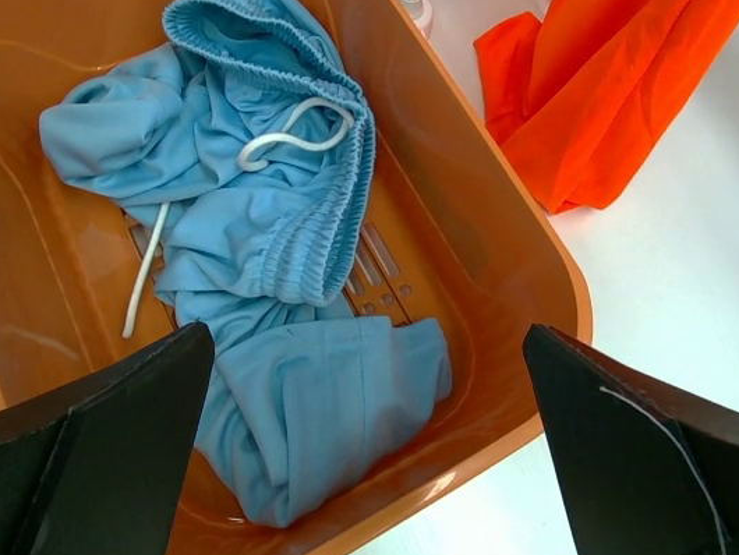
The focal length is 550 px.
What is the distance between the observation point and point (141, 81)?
38.0cm

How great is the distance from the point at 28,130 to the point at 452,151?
1.003 ft

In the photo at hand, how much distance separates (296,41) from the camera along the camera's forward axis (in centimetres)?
38.3

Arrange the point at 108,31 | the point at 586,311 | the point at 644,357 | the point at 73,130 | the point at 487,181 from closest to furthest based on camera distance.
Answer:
the point at 586,311 → the point at 487,181 → the point at 73,130 → the point at 108,31 → the point at 644,357

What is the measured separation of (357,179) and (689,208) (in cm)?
32.2

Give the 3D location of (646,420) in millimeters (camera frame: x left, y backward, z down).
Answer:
(-44, -86, 23)

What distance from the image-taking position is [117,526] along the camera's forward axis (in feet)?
0.319

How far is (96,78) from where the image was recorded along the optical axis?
382 mm

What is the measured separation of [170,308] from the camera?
15.76 inches

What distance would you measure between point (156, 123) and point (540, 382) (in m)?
0.320

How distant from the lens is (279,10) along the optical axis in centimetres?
39.4

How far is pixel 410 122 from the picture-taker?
37.0cm

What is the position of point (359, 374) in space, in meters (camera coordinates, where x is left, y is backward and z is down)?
(0.006, -0.347, 0.061)

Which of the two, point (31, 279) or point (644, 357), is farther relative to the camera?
point (644, 357)

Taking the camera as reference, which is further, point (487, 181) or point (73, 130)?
point (73, 130)

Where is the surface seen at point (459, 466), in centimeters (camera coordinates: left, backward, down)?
(-4.0, -24.0, 8.3)

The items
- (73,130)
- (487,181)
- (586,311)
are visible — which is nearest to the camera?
(586,311)

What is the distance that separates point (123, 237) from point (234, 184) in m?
0.105

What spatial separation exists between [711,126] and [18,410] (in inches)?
24.21

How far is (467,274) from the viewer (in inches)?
15.04

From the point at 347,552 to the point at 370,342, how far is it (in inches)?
5.94

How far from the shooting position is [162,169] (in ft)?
1.266

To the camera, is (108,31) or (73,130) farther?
(108,31)
